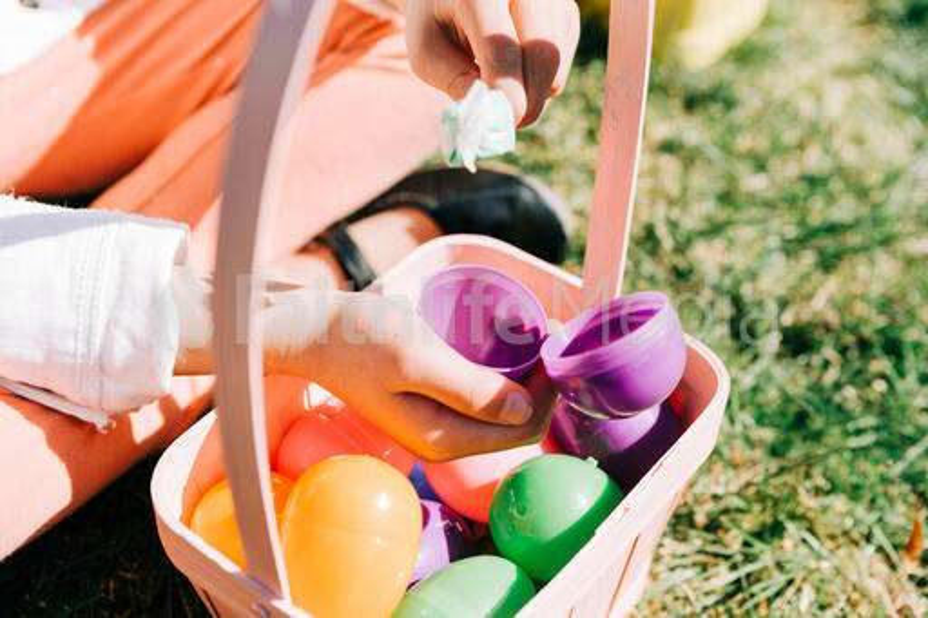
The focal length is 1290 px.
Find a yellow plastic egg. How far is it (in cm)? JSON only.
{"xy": [223, 517], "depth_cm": 42.2}
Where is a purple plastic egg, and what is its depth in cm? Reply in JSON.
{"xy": [618, 356], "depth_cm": 41.0}
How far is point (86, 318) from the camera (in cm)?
42.2
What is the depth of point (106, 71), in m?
0.538
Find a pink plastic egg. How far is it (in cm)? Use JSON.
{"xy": [336, 441], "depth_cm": 45.8}
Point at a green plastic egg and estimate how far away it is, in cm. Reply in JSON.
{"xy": [550, 511], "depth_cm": 42.4}
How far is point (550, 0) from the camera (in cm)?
45.4
